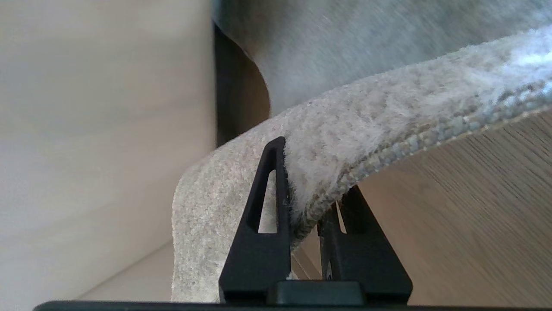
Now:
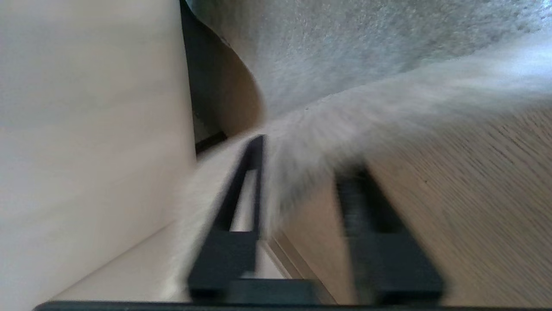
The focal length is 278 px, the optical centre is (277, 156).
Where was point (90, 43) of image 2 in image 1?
[134, 64]
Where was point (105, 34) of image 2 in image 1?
[148, 56]
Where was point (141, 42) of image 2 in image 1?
[180, 62]
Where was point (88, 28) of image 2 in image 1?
[133, 50]
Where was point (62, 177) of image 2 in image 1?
[95, 188]
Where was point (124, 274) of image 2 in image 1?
[143, 283]
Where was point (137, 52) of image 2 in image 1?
[175, 72]
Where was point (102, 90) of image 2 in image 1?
[140, 107]
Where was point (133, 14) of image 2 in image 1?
[175, 37]
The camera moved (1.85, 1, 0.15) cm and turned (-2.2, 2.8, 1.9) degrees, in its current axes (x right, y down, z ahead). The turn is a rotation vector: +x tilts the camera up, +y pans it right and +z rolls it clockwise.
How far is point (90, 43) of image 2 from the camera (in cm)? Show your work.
In image 1: (134, 64)
Lens distortion: small
Without the rotation = (134, 64) rotated by (2.2, -2.8, -1.9) degrees = (111, 55)
Shift in x = 111 - 90 = 21 px
Pixels from centre = 111 - 277 = -166 px
Depth = (focal length · move right - pixels from centre · move ahead) / shift = (278 · 1.85 - (-166) · 0.15) / 21 = (514.3 - (-24.9)) / 21 = 539.2 / 21 = 25.7 cm
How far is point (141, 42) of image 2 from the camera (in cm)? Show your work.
In image 1: (180, 62)
Lens distortion: small
Without the rotation = (180, 62) rotated by (2.2, -2.8, -1.9) degrees = (160, 52)
Shift in x = 160 - 141 = 19 px
Pixels from centre = 160 - 277 = -117 px
Depth = (focal length · move right - pixels from centre · move ahead) / shift = (278 · 1.85 - (-117) · 0.15) / 19 = (514.3 - (-17.55)) / 19 = 531.85 / 19 = 28.0 cm
